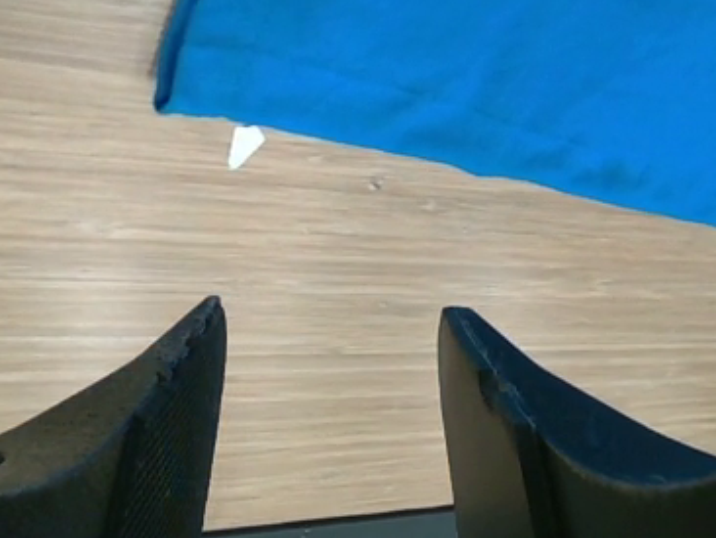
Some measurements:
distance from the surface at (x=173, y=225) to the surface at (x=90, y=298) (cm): 3.9
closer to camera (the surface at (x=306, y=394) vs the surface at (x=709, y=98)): surface at (x=709, y=98)
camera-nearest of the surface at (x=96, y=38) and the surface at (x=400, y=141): surface at (x=96, y=38)
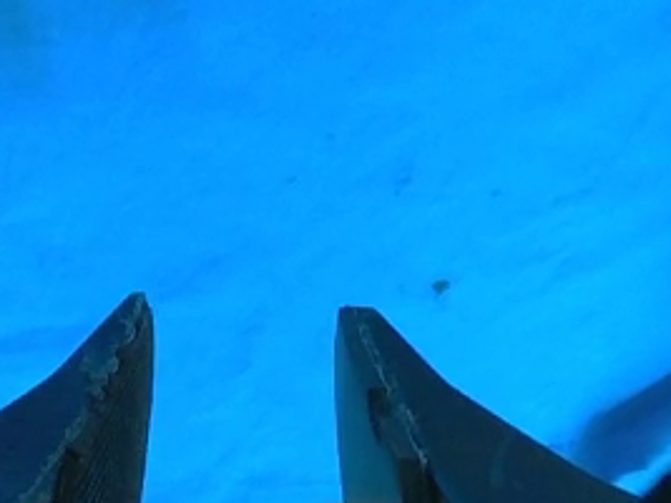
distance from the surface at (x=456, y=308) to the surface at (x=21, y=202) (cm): 13.5
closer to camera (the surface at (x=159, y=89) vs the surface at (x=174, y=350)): surface at (x=159, y=89)
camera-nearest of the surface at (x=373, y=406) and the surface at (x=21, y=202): surface at (x=373, y=406)
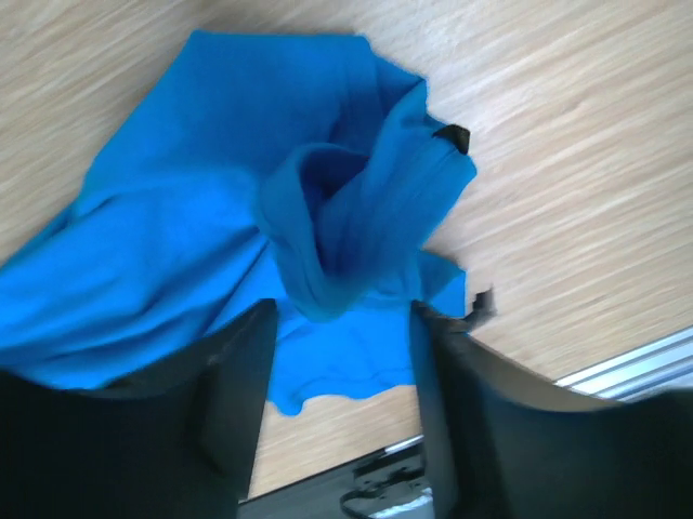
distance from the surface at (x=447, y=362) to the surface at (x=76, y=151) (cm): 21.5
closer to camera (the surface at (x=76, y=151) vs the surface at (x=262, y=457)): surface at (x=76, y=151)
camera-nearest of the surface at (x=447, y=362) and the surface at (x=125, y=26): surface at (x=447, y=362)
